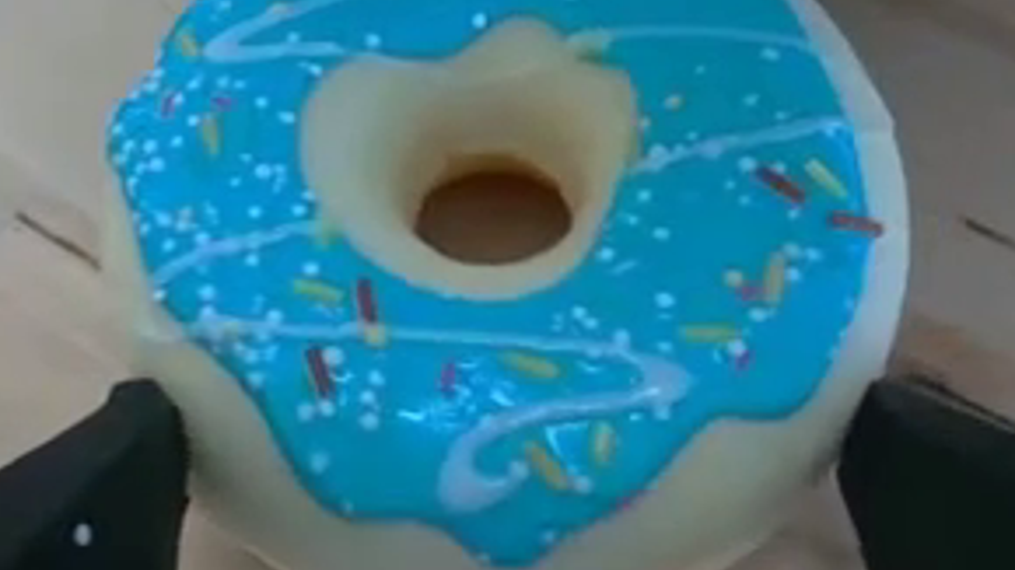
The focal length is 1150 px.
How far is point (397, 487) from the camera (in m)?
0.094
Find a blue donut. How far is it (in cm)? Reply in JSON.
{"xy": [481, 417], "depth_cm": 9.4}
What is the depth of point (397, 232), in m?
0.107
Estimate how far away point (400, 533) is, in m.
0.095
